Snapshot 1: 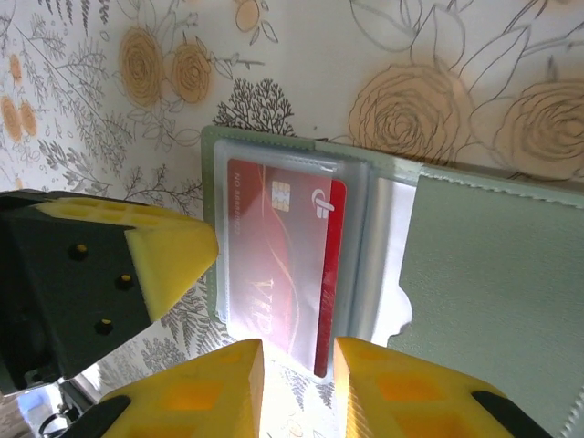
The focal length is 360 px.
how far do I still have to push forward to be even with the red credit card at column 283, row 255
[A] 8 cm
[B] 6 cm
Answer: B
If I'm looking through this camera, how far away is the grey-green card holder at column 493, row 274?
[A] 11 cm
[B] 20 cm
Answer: A
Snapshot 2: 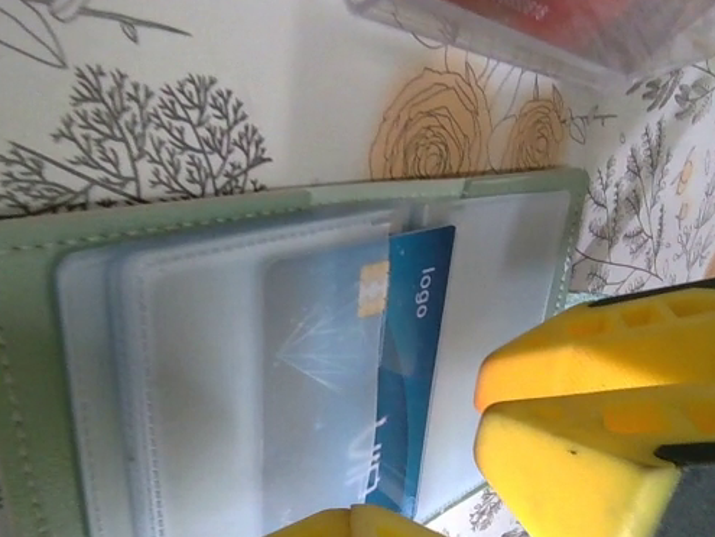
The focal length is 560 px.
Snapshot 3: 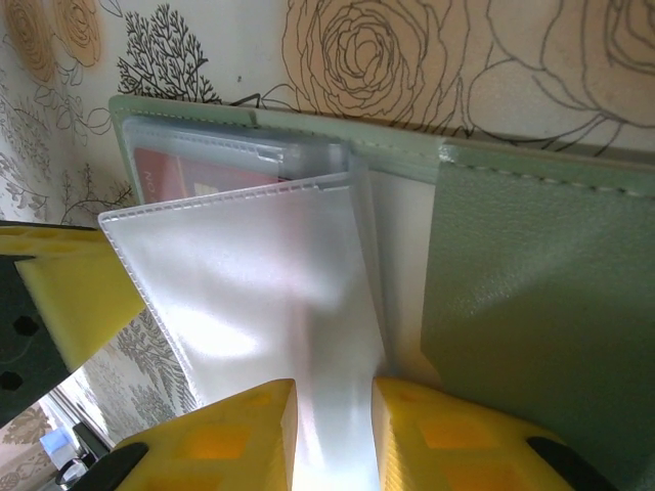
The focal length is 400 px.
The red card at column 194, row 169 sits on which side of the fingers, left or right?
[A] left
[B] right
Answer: A
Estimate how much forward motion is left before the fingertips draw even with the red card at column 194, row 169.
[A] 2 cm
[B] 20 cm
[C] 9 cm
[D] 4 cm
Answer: A
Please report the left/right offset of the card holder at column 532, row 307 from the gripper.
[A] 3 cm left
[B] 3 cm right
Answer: B
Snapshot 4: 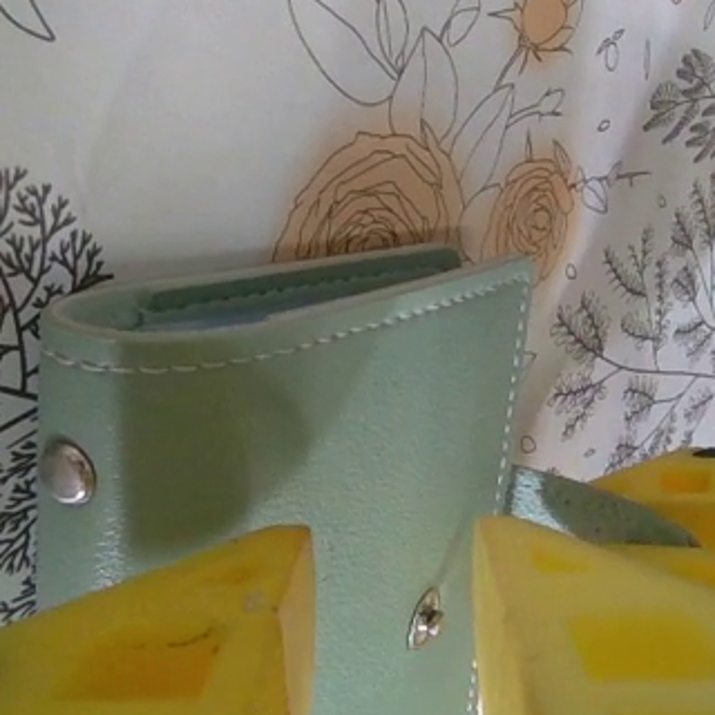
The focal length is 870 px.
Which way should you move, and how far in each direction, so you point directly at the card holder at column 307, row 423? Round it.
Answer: 1 cm left, 1 cm up
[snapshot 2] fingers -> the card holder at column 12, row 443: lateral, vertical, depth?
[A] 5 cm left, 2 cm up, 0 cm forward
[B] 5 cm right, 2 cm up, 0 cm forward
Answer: A
